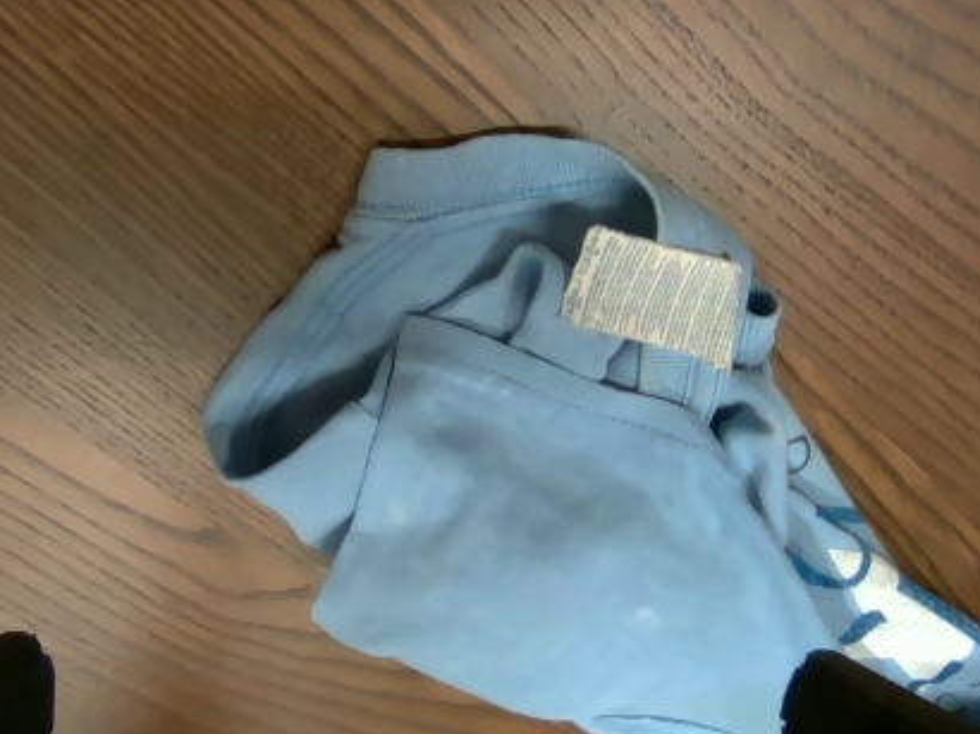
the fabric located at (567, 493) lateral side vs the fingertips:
right
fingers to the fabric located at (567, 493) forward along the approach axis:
11.7 centimetres
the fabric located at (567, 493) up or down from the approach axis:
down
